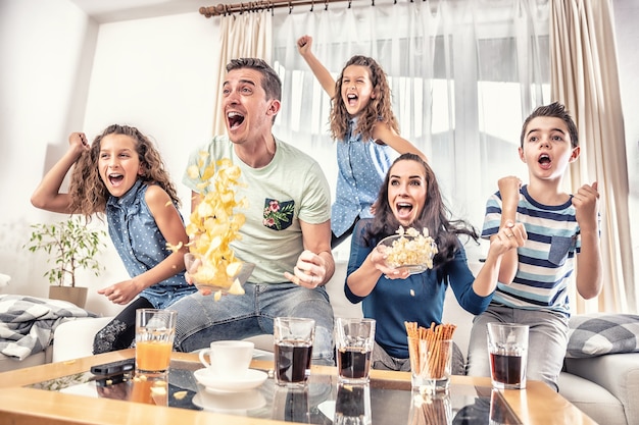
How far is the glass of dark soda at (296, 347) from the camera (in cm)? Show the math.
Edges: (293, 317), (293, 385)
Real size ≈ 13.8 cm
Size in the image = 385 - 317 = 68 px
Focal length ≈ 510 px
Distance = focal length · real size / size in the image = 510 · 13.8 / 68 = 103.5 cm
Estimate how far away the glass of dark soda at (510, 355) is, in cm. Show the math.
Edges: (507, 323), (507, 389)
Real size ≈ 14.0 cm
Size in the image = 389 - 323 = 66 px
Distance = focal length · real size / size in the image = 510 · 14.0 / 66 = 108.2 cm
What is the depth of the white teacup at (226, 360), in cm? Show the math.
Edges: (198, 357), (252, 357)
Real size ≈ 10.6 cm
Size in the image = 252 - 198 = 54 px
Distance = focal length · real size / size in the image = 510 · 10.6 / 54 = 100.1 cm
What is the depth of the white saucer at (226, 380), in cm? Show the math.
Edges: (193, 376), (267, 377)
Real size ≈ 13.9 cm
Size in the image = √((267 - 193)² + (377 - 376)²) = 74 px
Distance = focal length · real size / size in the image = 510 · 13.9 / 74 = 95.8 cm
